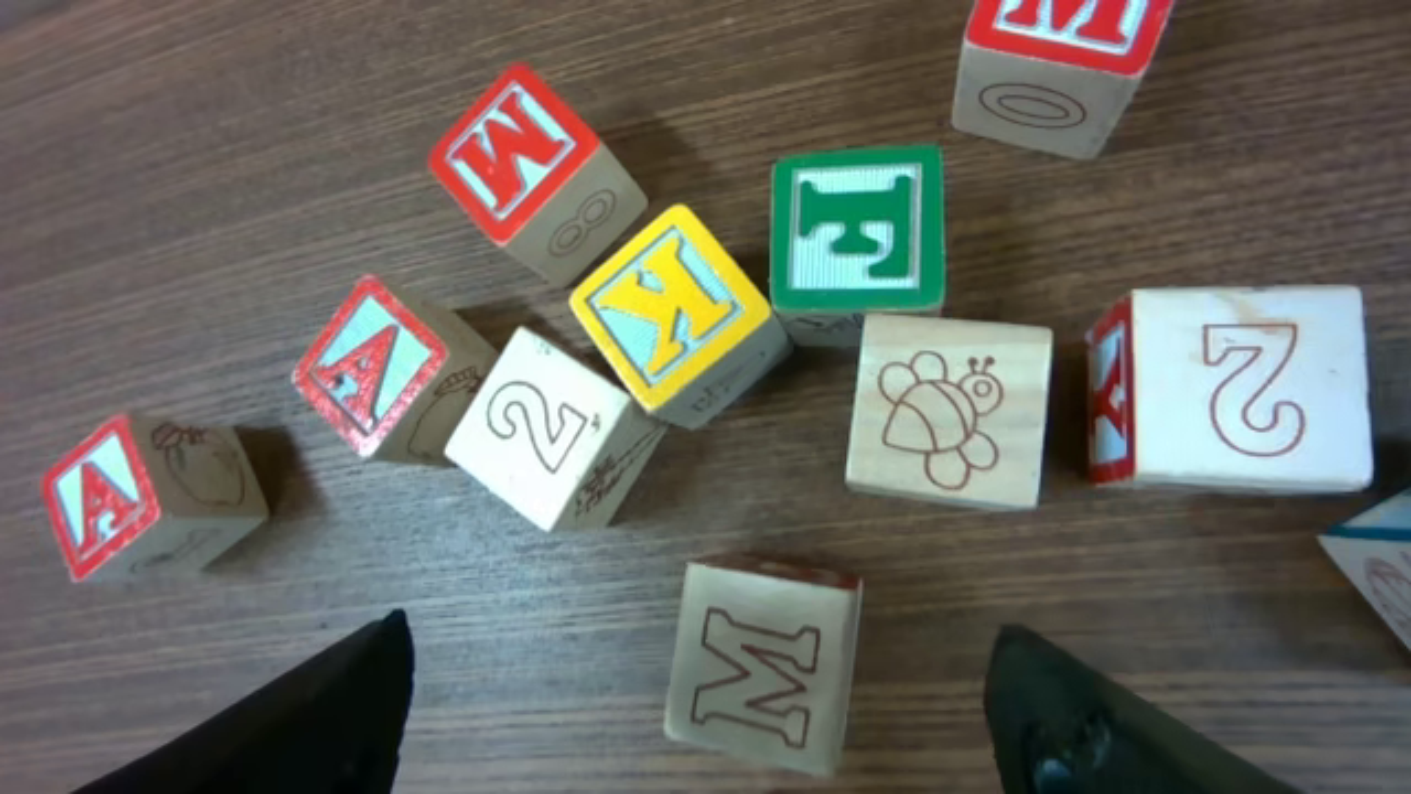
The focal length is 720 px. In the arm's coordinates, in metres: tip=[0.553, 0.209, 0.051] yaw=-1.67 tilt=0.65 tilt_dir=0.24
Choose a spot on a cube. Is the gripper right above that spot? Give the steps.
Cube: at (766, 629)
Going straight down, the gripper lands at: (739, 627)
Error right in the picture ~ 0.004 m
Error up in the picture ~ 0.000 m
Picture right, in the arm's axes = (cos(yaw), sin(yaw)) = (cos(-1.67), sin(-1.67)) = (-0.099, -0.995)
Picture up, in the arm's axes = (-sin(yaw), cos(yaw)) = (0.995, -0.099)
Move = error right * picture right + error up * picture up = 0.004 * (-0.099, -0.995) + 0.000 * (0.995, -0.099) = (0.000, -0.004) m
Goal = tip + move = (0.553, 0.209) + (0.000, -0.004) = (0.553, 0.205) m
Length of the move = sqrt(0.000**2 + (-0.004)**2) = 0.004 m
Lined up (within 0.02 m)? 0.004 < 0.02, so yes
